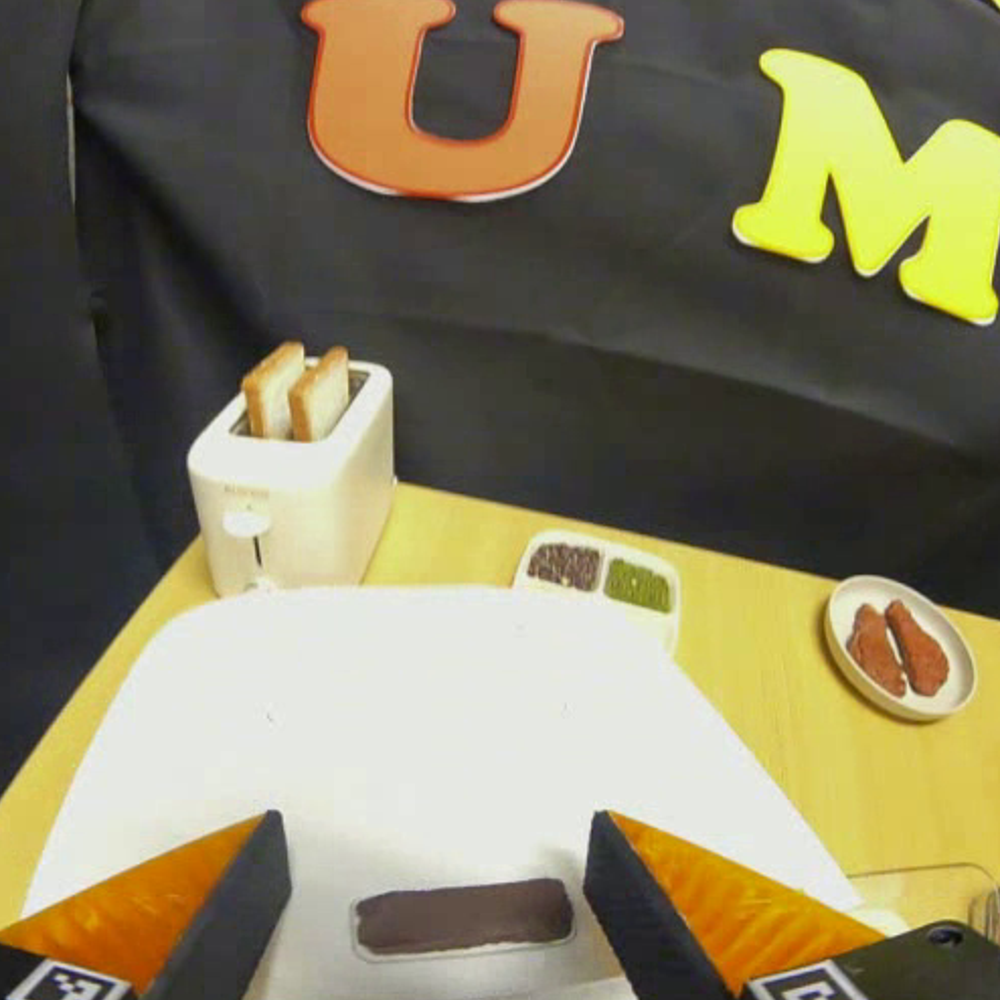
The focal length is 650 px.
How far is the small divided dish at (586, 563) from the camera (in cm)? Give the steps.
True size ≈ 15.3 cm
Opposite edges: (527, 547), (678, 610)
Size in the image = sqrt((678 - 527)^2 + (610 - 547)^2) = 164 px
Distance = focal length * true size / size in the image = 650 * 15.3 / 164 = 60.6 cm
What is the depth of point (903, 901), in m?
0.330
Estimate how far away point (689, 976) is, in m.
0.083
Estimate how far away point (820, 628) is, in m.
0.558
